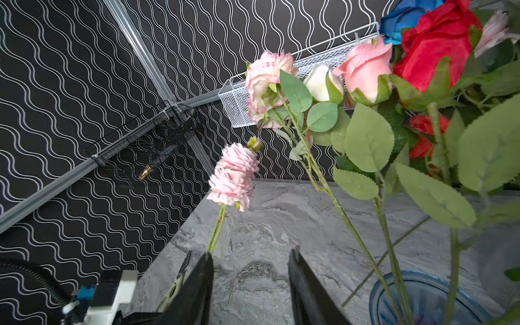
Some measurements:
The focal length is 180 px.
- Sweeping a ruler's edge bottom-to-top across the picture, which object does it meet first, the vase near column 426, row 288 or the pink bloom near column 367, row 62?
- the vase
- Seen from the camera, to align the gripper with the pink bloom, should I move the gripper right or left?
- right
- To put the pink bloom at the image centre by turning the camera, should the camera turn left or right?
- right
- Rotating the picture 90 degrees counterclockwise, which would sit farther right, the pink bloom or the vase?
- the vase
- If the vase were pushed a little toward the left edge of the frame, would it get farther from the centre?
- no
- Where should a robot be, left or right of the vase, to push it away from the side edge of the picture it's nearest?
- right
